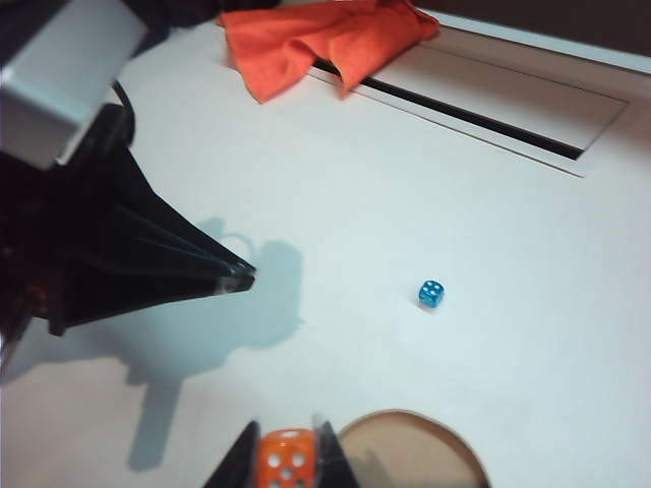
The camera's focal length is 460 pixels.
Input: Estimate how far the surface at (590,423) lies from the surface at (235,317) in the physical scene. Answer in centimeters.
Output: Around 20.5 cm.
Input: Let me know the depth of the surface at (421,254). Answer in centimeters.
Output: I'd estimate 31.0 cm.
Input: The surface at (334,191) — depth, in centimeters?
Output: Estimated at 36.5 cm.
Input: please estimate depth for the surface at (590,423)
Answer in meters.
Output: Roughly 0.225 m.
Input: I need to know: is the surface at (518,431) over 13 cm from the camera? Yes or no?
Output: Yes.
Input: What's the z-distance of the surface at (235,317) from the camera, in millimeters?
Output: Its depth is about 298 mm.
